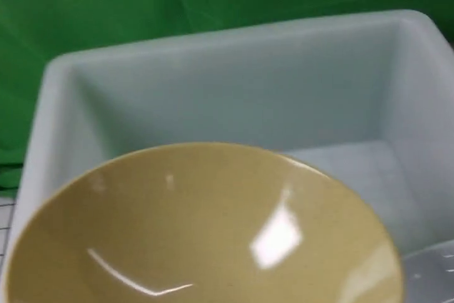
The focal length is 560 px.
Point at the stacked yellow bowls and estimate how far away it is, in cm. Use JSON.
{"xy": [197, 280], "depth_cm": 40.1}
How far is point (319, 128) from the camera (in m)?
0.67
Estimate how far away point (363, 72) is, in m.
0.62
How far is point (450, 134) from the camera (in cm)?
50.9
